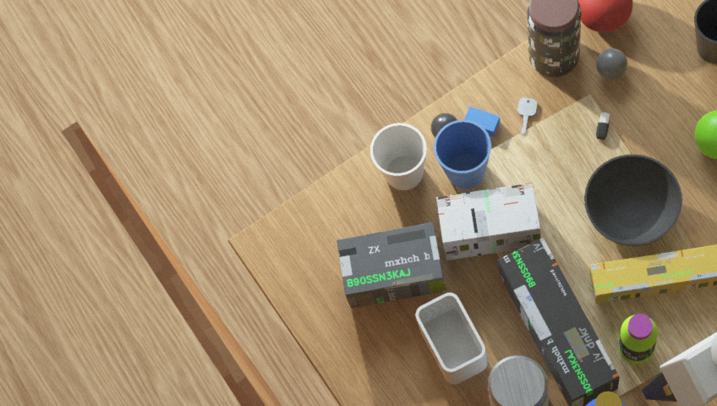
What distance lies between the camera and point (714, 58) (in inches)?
85.46

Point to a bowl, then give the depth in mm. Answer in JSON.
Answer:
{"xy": [632, 200], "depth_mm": 2131}

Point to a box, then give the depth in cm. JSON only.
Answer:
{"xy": [557, 324], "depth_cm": 202.0}

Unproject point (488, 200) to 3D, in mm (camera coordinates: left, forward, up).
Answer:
(-169, 2079, 3)

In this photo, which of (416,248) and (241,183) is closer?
(416,248)

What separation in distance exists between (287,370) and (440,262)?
691 mm

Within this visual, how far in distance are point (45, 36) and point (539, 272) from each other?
133.5 centimetres

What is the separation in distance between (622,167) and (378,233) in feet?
1.11

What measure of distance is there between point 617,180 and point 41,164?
4.006 ft

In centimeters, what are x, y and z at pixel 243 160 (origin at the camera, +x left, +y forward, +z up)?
(20.8, 288.4, 7.7)

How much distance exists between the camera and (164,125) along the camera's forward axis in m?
2.93

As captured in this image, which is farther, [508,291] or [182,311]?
[508,291]

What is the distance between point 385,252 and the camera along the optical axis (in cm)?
208.8

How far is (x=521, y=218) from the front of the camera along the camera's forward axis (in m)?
2.07

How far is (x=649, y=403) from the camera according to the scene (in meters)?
2.04

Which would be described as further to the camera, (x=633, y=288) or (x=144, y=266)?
(x=144, y=266)

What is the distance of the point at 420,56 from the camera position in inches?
114.68

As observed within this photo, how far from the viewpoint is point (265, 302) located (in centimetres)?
278.8

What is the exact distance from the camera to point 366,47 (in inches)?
115.41
